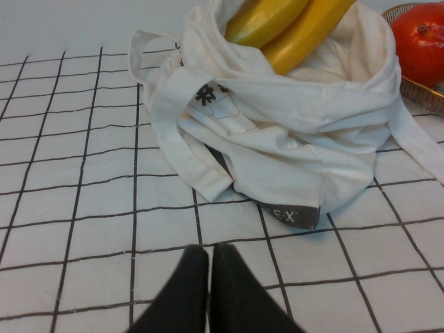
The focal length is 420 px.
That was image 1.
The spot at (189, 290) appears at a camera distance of three inches.
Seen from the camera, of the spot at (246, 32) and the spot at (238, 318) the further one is the spot at (246, 32).
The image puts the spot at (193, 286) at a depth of four inches.
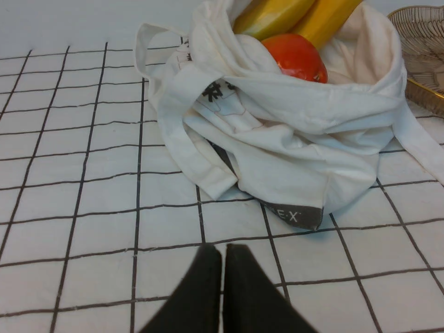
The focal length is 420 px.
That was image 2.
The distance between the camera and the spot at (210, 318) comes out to three inches.
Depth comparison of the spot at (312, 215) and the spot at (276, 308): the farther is the spot at (312, 215).
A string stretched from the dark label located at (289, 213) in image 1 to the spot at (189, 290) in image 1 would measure eight inches.
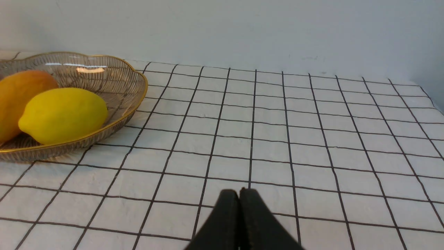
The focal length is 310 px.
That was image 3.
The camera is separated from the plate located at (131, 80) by nineteen inches.
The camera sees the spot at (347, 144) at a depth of seventeen inches.
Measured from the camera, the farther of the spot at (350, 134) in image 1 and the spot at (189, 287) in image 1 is the spot at (350, 134) in image 1.
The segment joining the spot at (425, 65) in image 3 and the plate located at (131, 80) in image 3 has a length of twenty-one inches.
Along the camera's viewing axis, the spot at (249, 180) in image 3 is fourteen inches out.
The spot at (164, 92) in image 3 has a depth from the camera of twenty inches.
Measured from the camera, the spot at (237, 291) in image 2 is four inches away.
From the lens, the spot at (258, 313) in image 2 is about three inches away.
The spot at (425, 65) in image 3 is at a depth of twenty-three inches.
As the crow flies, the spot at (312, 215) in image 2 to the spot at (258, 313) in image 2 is eight inches.
